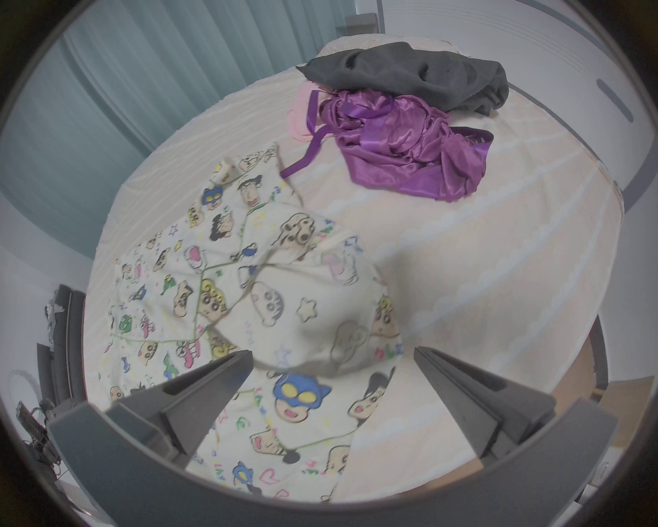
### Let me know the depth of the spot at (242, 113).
About 43.1 centimetres from the camera.

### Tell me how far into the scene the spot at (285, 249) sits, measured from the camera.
It's 18.2 centimetres away.

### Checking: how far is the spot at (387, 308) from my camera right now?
About 15.8 centimetres from the camera.

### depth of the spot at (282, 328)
Estimated at 17.0 centimetres.

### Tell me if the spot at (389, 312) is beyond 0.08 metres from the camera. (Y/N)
Y

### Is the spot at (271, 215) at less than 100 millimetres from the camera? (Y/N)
N

